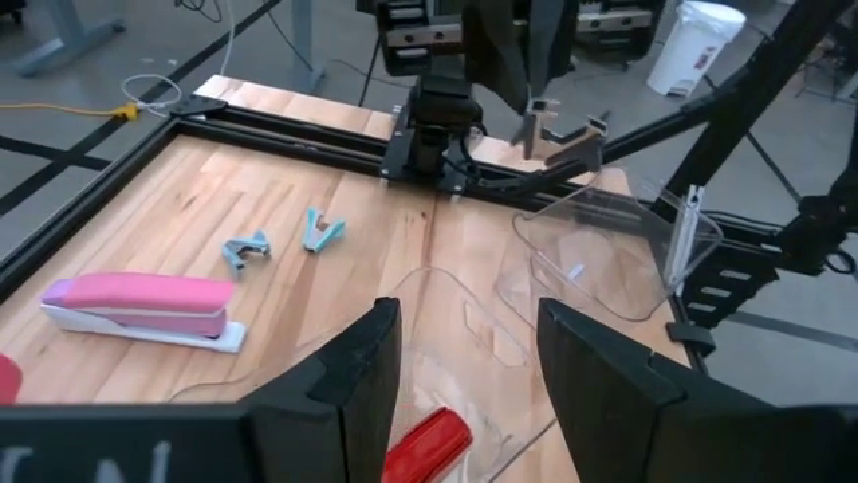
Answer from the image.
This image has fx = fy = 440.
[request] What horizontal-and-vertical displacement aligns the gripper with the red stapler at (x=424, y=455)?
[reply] Left 1.7cm, down 21.2cm.
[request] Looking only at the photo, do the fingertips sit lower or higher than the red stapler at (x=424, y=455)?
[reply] Higher.
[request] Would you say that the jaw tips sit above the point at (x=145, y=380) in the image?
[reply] Yes.
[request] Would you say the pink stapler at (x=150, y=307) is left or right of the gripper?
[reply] Left.
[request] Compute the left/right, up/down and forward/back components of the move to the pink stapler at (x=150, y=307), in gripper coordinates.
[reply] Left 25.2cm, down 12.0cm, forward 23.1cm.
